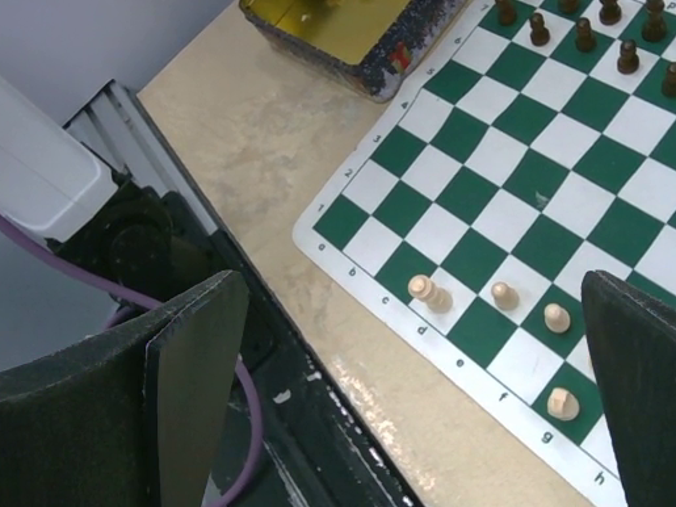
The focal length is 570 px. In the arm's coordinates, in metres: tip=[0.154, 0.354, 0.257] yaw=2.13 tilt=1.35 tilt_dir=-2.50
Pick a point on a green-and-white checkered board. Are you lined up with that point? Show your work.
Green-and-white checkered board: at (533, 175)
Where the gripper would land if it went straight down: (548, 398)
Offset right in the picture ≈ 0.002 m
Offset up in the picture ≈ 0.160 m
Picture right, in the arm's axes = (cos(yaw), sin(yaw)) = (cos(2.13), sin(2.13)) = (-0.531, 0.848)
Picture up, in the arm's axes = (-sin(yaw), cos(yaw)) = (-0.848, -0.531)
Move = offset right · picture right + offset up · picture up = 0.002 · (-0.531, 0.848) + 0.160 · (-0.848, -0.531) = (-0.137, -0.083) m
Target = tip + move = (0.154, 0.354) + (-0.137, -0.083) = (0.017, 0.271) m
Length of the move = √((-0.137)² + (-0.083)²) = 0.160 m
Lined up (within 0.02 m)? 0.160 ≥ 0.02, so no
